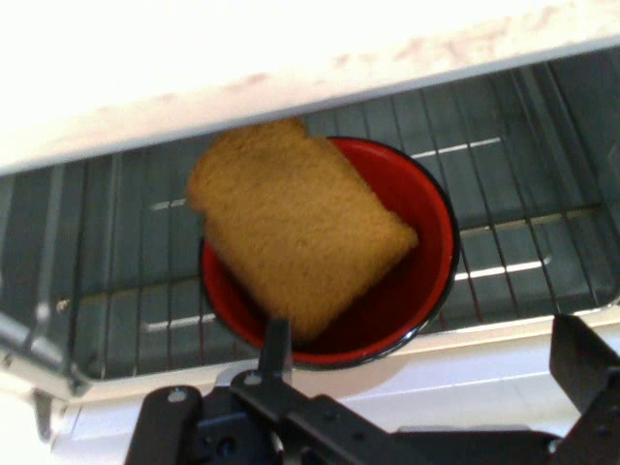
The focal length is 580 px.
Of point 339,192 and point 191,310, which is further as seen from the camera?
point 191,310

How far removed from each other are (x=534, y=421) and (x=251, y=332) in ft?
0.612

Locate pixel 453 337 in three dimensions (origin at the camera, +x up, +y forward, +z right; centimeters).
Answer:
(-7.1, 39.2, 9.5)

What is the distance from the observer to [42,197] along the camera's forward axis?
16.10 inches

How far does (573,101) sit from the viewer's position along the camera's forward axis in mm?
421

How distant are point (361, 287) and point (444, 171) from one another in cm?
14.5

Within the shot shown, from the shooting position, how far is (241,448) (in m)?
0.116

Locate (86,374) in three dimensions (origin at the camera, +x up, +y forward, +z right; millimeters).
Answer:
(-102, 423, -160)

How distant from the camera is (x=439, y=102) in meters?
0.490

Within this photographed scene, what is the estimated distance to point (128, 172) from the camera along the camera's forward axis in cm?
50.8

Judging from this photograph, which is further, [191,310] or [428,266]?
[191,310]

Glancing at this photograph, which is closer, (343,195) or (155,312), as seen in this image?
(343,195)

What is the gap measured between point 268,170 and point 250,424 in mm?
246

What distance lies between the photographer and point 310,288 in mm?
360

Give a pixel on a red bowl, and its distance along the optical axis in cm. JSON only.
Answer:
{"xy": [425, 242], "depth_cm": 35.7}

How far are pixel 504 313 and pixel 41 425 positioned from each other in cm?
32.2

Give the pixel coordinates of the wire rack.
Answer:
(524, 222)

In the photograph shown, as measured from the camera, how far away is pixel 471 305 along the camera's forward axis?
0.409 metres

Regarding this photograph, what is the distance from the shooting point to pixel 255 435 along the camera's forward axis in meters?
0.118
